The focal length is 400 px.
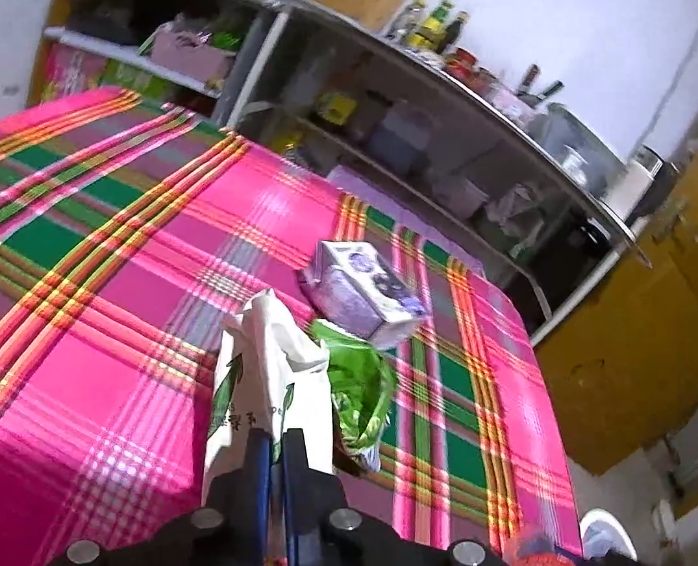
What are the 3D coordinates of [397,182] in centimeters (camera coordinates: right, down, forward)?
(15.4, -30.6, 118.7)

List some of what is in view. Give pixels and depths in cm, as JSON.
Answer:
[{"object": "white bag", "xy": [267, 375], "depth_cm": 11.7}, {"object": "cloth", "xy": [23, 336], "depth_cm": 12.9}, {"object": "green wrapper", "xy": [358, 395], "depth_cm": 17.7}]

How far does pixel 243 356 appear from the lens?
0.430 ft

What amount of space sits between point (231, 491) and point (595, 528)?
1.550 feet

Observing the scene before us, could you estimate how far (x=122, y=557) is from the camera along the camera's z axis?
0.052 m

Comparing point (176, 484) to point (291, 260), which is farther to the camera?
point (291, 260)

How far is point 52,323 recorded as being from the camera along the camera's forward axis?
143 millimetres

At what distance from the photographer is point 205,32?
2.637 feet

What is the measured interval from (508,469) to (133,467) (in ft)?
0.796

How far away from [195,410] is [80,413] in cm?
5.1

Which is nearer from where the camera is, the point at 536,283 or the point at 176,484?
the point at 176,484

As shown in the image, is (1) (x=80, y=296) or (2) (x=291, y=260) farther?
(2) (x=291, y=260)

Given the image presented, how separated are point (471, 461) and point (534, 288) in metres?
1.103

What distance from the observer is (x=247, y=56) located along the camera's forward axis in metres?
0.817

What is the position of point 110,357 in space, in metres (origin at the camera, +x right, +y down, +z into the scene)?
(-0.104, 0.031, 0.150)

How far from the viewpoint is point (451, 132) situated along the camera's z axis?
1.250 meters

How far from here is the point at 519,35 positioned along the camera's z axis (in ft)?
3.472

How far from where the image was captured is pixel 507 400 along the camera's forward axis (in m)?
0.314
